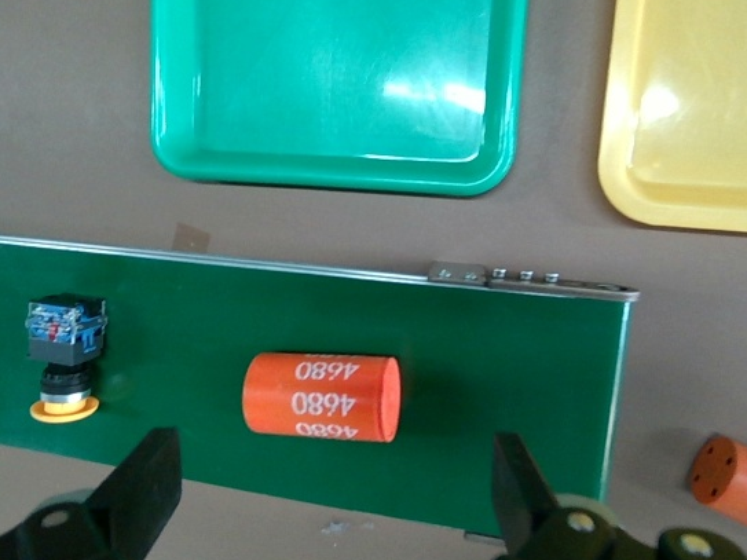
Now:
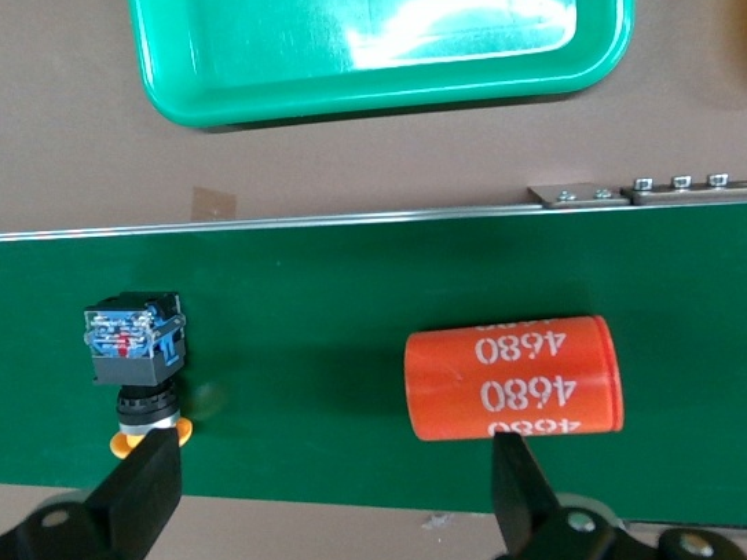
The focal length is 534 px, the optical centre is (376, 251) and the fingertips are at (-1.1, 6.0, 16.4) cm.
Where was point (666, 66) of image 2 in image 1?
[544, 186]
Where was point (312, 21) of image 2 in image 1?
[287, 112]
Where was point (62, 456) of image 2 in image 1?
out of view
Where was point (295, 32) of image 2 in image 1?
[273, 118]
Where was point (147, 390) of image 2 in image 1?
[66, 368]
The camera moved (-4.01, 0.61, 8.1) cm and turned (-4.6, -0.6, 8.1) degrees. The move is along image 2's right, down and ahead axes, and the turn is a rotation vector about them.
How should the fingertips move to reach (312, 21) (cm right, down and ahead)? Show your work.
Same point in image 1: (287, 112)
Lens distortion: small
With the camera's turn undone = (287, 112) rotated by (4.6, 0.6, -8.1) degrees = (269, 80)
Disparity in y = 80 − 21 = 59 px
Pixels from centre = 80 − 251 = -171 px
Depth = (focal length × move down − pixels from centre × move ahead) ÷ disparity = (534 × 0.61 − (-171) × 8.1) ÷ 59 = (325.74 − (-1385.1)) ÷ 59 = 1710.84 ÷ 59 = 29.0 cm
Right of the camera = (x − centre x) × depth ÷ focal length = (312 − 376) × 29.0 ÷ 534 = -3.5 cm
Down from the camera = (y − centre y) × depth ÷ focal length = (21 − 251) × 29.0 ÷ 534 = -12.5 cm
From the fingertips = (right, down, depth) − fingertips = (-3.5, -12.5, 29.0) − (-1.1, 6.0, 16.4) = (-2.4, -18.5, 12.6) cm
Is that point where the fingertips would close? no
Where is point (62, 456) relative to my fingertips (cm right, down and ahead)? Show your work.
Same point in image 1: out of view, so can't triangulate
Depth ≈ 30.3 cm
Right of the camera ≈ -18.0 cm
Down from the camera ≈ 11.8 cm
From the fingertips = (right, down, depth) − fingertips = (-18.0, 11.8, 30.3) − (-1.1, 6.0, 16.4) = (-16.9, 5.8, 13.9) cm
Is that point where the fingertips would close? no
